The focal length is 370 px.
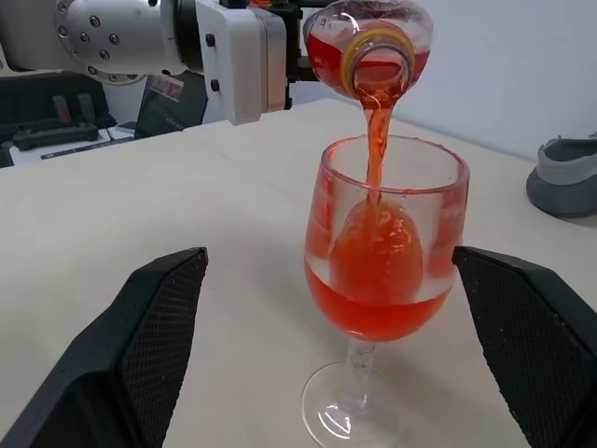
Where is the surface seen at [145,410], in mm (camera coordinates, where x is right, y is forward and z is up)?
(-26, 64, -33)

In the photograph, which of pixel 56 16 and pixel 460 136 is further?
pixel 460 136

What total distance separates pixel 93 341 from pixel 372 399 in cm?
22.9

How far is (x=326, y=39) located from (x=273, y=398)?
218 mm

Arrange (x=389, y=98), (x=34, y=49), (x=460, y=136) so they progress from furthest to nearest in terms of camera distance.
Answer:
(x=460, y=136), (x=34, y=49), (x=389, y=98)

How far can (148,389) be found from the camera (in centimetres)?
6.4

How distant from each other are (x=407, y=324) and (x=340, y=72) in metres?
0.12

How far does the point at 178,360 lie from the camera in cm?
7.9

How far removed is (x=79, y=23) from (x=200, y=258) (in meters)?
0.20

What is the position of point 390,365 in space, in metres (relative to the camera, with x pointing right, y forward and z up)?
(0.071, 0.266, -0.103)

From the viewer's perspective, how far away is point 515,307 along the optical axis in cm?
7.5

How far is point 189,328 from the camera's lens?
0.09m

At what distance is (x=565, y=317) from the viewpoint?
6.3 centimetres

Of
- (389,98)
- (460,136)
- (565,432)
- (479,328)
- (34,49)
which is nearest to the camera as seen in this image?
(565,432)

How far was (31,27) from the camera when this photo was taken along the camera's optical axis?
215mm

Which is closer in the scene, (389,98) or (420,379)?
(389,98)

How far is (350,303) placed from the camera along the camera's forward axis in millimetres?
163

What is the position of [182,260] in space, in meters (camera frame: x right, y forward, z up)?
(-0.025, 0.085, -0.009)

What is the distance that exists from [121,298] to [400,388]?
0.23m

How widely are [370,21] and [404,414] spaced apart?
0.23 meters

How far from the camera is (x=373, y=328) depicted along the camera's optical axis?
0.16m

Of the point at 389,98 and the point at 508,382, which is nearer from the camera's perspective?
the point at 508,382

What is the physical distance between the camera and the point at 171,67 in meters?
0.23
